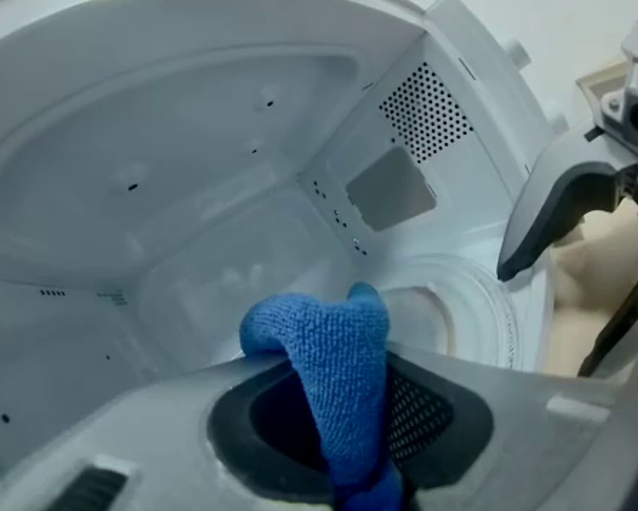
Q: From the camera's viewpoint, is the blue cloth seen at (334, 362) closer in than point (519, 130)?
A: Yes
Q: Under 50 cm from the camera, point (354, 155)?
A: Yes
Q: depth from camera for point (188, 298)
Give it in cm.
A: Approximately 24.7 cm
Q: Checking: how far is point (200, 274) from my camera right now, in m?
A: Approximately 0.257 m
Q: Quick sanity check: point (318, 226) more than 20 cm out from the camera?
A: Yes
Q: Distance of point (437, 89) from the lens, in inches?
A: Approximately 4.7 in
